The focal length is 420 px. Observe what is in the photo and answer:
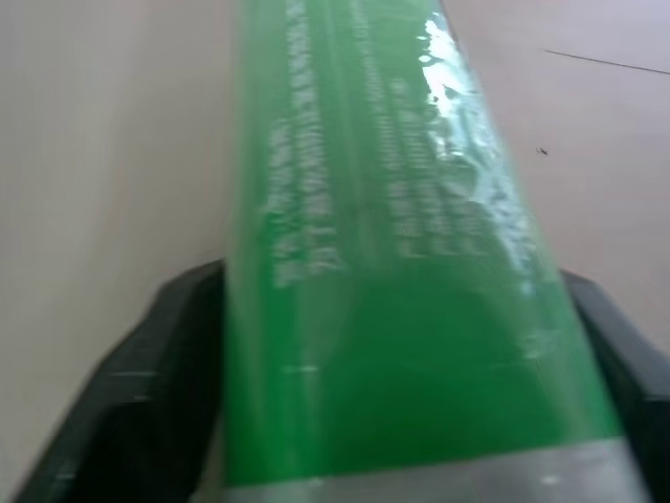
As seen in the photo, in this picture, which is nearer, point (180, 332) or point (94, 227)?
point (180, 332)

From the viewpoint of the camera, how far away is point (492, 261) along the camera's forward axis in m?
0.061

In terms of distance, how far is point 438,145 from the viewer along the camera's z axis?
67mm

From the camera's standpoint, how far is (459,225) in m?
0.062

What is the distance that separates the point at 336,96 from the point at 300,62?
1.1 centimetres

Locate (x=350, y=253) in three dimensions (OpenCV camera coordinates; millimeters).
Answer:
(2, 0, 60)

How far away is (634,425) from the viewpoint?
61mm

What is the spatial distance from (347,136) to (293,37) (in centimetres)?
2.6

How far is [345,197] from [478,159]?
0.95 inches

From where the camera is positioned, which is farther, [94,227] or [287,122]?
[94,227]

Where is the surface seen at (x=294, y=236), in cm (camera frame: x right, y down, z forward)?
(-0.6, -0.2, 6.1)

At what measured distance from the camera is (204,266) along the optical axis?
0.079 metres

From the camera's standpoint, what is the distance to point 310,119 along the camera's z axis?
68mm

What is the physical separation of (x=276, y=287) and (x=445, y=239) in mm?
25

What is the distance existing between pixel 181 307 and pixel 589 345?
0.067 meters

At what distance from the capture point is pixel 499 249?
62mm

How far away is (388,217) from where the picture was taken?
61mm

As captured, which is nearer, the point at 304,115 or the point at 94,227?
the point at 304,115

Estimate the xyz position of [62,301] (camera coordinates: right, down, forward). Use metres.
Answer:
(-0.061, 0.011, 0.092)

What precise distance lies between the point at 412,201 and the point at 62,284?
8.2cm

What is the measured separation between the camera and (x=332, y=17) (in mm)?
78
